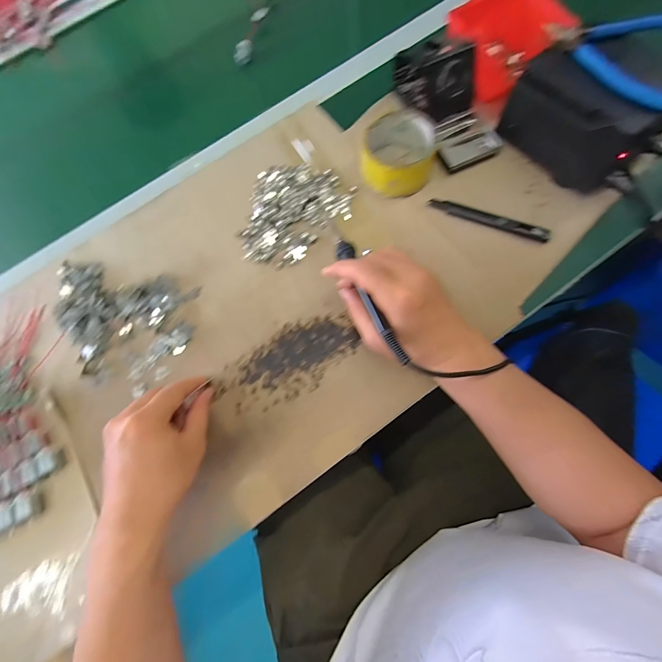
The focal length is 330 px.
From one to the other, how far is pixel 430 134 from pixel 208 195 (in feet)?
0.937

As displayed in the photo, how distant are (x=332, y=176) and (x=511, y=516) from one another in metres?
0.481

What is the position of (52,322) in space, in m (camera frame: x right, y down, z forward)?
(-0.335, -0.010, 0.396)

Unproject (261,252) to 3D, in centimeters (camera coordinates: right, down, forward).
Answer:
(-8.4, -9.5, 40.0)

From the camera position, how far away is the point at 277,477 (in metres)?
0.332

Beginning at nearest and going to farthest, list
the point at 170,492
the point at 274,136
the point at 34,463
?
the point at 170,492 → the point at 34,463 → the point at 274,136

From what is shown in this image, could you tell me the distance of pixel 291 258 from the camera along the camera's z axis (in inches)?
15.56

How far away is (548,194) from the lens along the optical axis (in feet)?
1.275

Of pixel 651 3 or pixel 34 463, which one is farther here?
pixel 651 3

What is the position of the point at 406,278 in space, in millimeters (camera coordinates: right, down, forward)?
(67, -47, 293)

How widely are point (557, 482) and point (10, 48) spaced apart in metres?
0.992

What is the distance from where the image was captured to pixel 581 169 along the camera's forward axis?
0.359 meters

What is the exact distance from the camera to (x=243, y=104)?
1.070 m

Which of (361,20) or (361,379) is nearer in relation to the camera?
(361,379)

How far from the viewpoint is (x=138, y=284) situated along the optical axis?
39.5cm

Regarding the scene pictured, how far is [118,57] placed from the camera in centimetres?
89.9

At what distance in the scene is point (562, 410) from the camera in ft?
1.053

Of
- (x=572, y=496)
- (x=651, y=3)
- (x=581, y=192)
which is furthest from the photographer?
(x=651, y=3)

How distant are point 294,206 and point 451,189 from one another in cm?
19.4

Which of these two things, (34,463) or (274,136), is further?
(274,136)

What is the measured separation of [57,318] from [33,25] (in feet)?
1.803

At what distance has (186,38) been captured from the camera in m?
0.924

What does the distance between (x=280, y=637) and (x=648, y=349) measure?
1345mm
